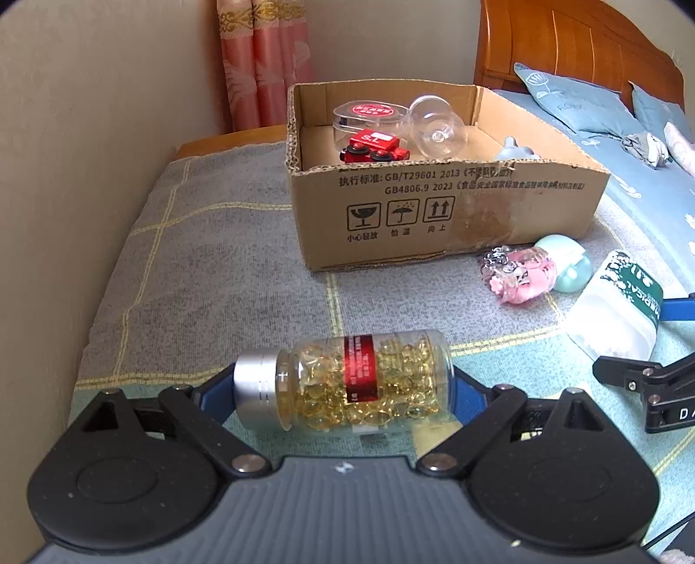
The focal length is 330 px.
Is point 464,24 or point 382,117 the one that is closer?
point 382,117

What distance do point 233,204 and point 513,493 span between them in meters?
0.284

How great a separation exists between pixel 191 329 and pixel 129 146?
0.235 metres

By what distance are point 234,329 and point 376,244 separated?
0.340 ft

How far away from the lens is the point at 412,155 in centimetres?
29.3

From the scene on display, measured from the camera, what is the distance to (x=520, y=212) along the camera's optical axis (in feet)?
0.663

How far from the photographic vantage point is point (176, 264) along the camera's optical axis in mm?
225

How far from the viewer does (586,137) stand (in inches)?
29.86

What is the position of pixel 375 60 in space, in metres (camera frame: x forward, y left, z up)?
(1.080, -0.129, 0.945)

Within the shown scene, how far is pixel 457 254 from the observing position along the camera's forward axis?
0.230m

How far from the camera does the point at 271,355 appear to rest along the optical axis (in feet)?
0.429

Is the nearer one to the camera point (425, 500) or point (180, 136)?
point (425, 500)

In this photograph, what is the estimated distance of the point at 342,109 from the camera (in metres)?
0.293

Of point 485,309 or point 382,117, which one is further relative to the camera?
point 382,117

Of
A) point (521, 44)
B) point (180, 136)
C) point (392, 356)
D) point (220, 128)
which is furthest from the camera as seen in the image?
point (521, 44)

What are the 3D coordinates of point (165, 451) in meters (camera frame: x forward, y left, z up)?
(0.057, 0.039, -0.035)

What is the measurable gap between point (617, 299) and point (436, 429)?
0.138 meters

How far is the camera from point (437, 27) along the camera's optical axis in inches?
38.08

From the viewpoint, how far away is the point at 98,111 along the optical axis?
0.200 meters

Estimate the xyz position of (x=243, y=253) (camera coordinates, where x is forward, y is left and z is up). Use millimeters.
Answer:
(229, 73, 28)

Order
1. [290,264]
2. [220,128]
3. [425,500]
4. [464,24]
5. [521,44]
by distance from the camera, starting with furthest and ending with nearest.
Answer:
[464,24], [521,44], [220,128], [290,264], [425,500]

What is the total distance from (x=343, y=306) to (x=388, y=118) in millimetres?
196

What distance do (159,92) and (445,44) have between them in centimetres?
124.8
